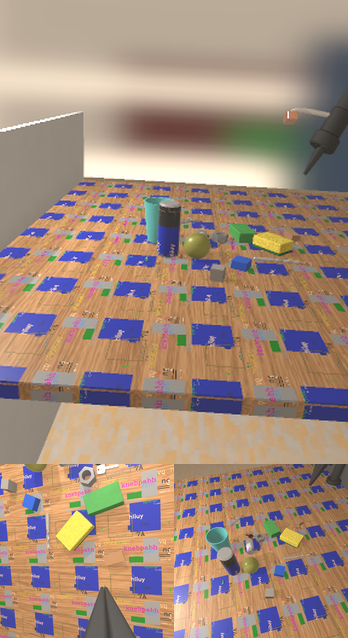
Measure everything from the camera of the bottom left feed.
> How far is the sponge at column 75, row 531 located from the key at column 104, row 468?
1: 75.1 cm
2: 156.0 cm
3: 36.2 cm
4: 17.4 cm
4
> How far does the key at column 104, row 468 lie from the point of view of this shot?
1: 90.4 cm
2: 62.9 cm
3: 30.5 cm
4: 43.8 cm
3
> Work out how far the sponge at column 75, row 531 is from the camera's viewpoint.
1: 16.4 cm
2: 8.7 cm
3: 31.2 cm
3
> Quick one: depth of the point at column 47, row 635?
1: 65.8 cm
2: 40.5 cm
2
